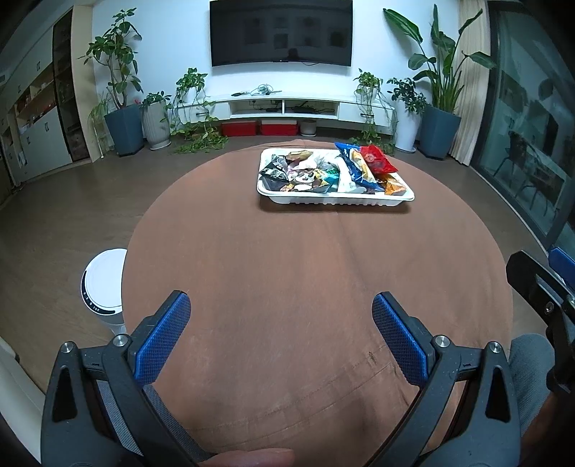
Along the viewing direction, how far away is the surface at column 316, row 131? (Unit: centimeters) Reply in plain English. The camera sees the surface at column 316, row 131 at a depth of 208 cm.
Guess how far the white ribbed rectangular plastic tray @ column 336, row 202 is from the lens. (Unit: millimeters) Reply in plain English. The white ribbed rectangular plastic tray @ column 336, row 202 sits 334 mm from the camera.
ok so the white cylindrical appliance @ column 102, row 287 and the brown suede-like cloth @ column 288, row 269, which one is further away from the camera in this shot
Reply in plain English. Out of the white cylindrical appliance @ column 102, row 287 and the brown suede-like cloth @ column 288, row 269, the one further from the camera is the white cylindrical appliance.
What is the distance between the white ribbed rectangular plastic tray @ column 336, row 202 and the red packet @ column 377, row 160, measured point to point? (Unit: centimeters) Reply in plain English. From the white ribbed rectangular plastic tray @ column 336, row 202 to the red packet @ column 377, row 160 it is 11 cm.
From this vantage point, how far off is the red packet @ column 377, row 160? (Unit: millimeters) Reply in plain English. From where the picture was taken, the red packet @ column 377, row 160 is about 341 mm away.
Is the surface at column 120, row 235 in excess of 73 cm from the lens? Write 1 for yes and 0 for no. 1
